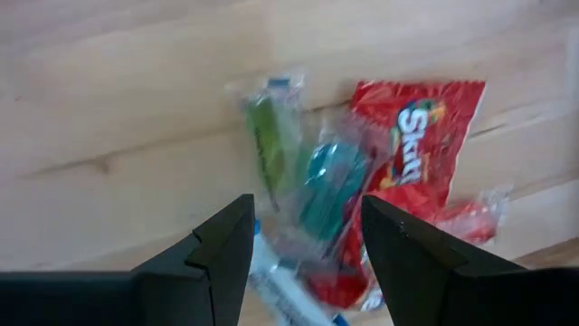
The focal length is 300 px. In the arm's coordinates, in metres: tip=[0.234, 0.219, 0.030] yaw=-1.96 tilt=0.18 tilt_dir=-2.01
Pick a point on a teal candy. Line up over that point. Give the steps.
Teal candy: at (336, 168)
Spot straight below the gripper: (302, 184)
Gap right in the picture ≈ 0.015 m
Gap up in the picture ≈ 0.007 m
Picture right, in the arm's axes = (cos(yaw), sin(yaw)) = (cos(-1.96), sin(-1.96)) = (-0.379, -0.925)
Picture up, in the arm's axes = (-sin(yaw), cos(yaw)) = (0.925, -0.379)
Move = gap right × picture right + gap up × picture up = 0.015 × (-0.379, -0.925) + 0.007 × (0.925, -0.379) = (0.001, -0.017) m
Goal = tip + move = (0.234, 0.219) + (0.001, -0.017) = (0.235, 0.202) m
Length of the move = √(0.001² + (-0.017)²) = 0.017 m
Lined up already (within 0.02 m)? 0.017 < 0.02, so yes
